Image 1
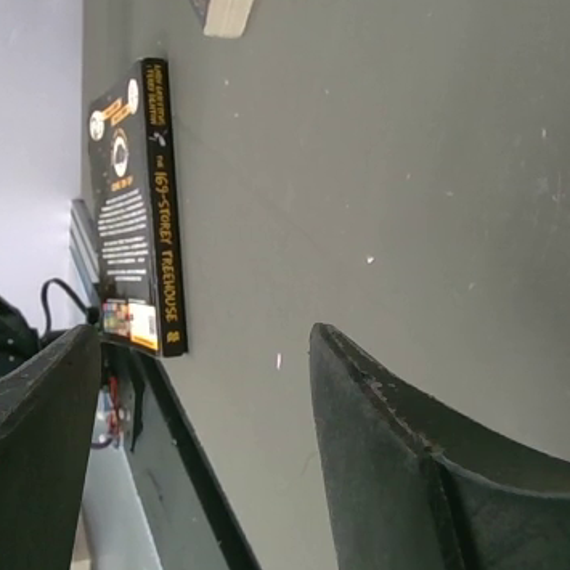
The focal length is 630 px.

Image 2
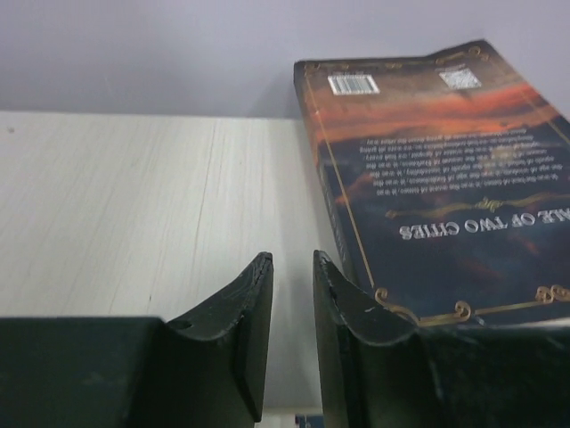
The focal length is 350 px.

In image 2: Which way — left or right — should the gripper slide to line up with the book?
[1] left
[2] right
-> [2] right
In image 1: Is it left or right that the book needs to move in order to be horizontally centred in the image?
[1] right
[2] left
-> [1] right
